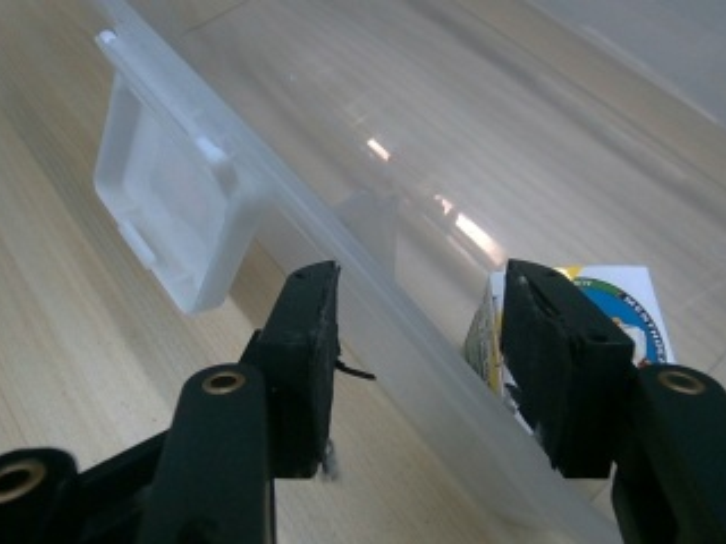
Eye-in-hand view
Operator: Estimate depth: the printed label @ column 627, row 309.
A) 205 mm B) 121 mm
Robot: B
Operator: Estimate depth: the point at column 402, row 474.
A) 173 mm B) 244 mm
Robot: A
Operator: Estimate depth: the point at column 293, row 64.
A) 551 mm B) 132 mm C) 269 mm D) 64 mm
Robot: C
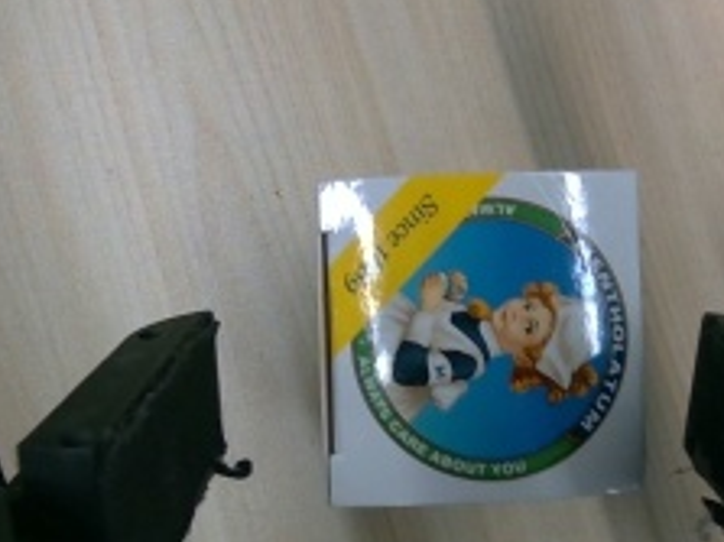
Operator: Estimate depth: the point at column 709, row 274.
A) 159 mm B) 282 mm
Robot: A
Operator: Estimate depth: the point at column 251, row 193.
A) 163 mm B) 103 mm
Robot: A
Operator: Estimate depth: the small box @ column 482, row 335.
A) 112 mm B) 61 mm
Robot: A
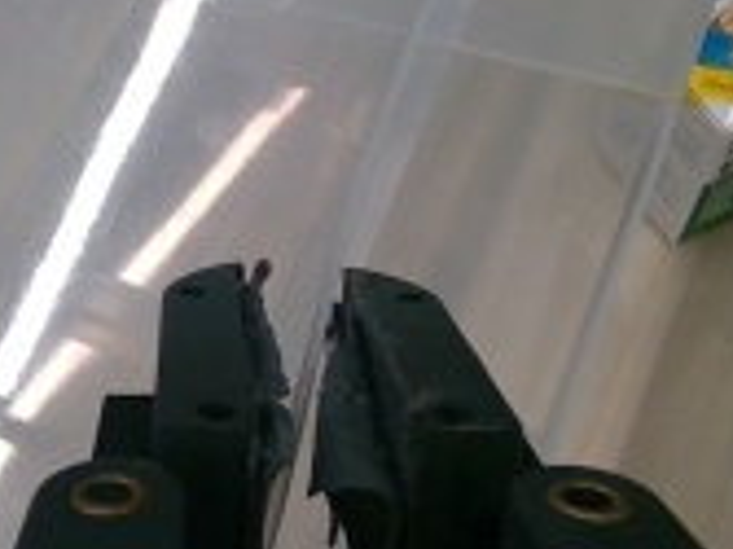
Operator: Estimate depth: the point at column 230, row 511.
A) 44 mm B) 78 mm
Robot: B
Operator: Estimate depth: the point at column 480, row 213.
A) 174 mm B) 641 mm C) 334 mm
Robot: C
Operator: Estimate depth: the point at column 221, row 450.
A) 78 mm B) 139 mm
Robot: A
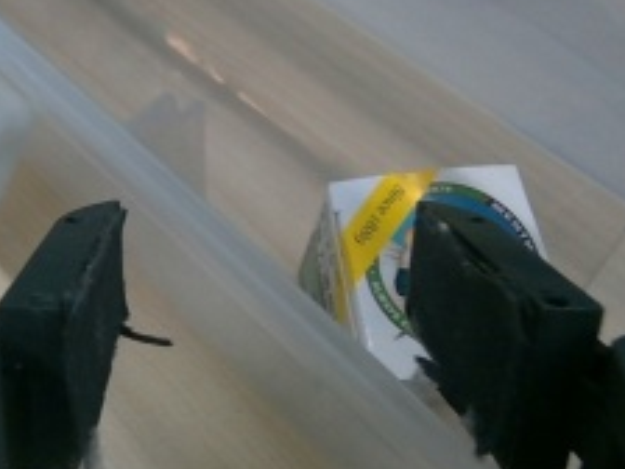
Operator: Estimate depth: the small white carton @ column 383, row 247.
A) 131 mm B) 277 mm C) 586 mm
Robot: A
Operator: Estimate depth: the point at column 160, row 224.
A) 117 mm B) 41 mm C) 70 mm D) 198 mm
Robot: D
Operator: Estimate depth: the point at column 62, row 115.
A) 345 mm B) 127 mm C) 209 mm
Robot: C
